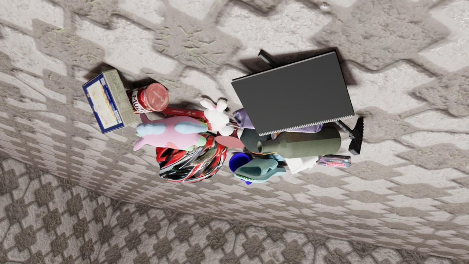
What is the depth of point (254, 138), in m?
0.87
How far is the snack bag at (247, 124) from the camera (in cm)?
78.6
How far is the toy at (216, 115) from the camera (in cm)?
89.8
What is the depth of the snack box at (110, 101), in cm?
87.3
